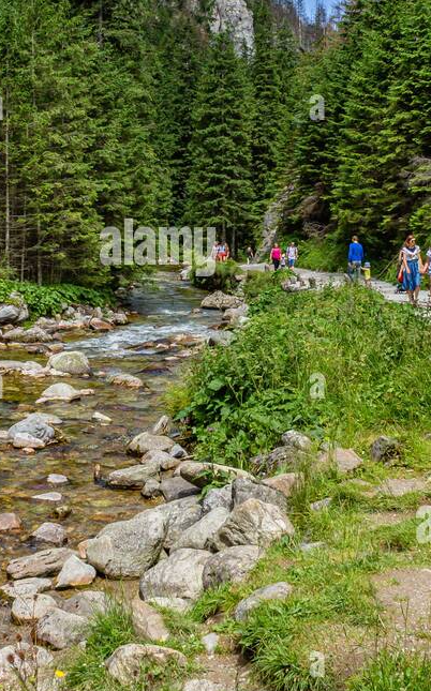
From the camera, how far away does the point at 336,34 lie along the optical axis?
5575cm

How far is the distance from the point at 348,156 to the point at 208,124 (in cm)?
1514

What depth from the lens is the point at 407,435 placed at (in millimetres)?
9510

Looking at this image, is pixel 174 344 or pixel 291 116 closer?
pixel 174 344

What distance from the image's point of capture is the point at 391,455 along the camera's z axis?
9.04 metres

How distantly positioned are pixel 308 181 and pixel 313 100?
5381 mm

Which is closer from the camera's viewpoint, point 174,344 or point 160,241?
point 174,344

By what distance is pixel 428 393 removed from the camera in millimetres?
10350

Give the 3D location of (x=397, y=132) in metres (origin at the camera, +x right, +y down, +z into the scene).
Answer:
(7.84, -9.30, 33.33)

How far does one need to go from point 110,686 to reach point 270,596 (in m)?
1.39

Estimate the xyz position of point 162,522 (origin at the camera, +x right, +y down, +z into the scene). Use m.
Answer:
(-0.61, 1.97, 8.69)

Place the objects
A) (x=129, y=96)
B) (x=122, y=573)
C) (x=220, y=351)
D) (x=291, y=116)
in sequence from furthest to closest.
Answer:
(x=291, y=116)
(x=129, y=96)
(x=220, y=351)
(x=122, y=573)

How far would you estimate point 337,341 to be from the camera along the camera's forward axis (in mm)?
12136

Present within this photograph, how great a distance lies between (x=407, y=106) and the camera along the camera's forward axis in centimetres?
3251

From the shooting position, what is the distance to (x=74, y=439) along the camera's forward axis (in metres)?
13.5

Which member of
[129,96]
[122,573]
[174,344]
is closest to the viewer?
[122,573]

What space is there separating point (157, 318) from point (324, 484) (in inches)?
922

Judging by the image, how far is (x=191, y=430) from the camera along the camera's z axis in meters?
12.6

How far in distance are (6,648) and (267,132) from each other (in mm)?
56860

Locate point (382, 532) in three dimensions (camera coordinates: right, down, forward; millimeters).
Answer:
(1417, 1598, 6814)

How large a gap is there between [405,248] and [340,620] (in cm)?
1466

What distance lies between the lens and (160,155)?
6276cm

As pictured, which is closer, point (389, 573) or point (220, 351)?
point (389, 573)
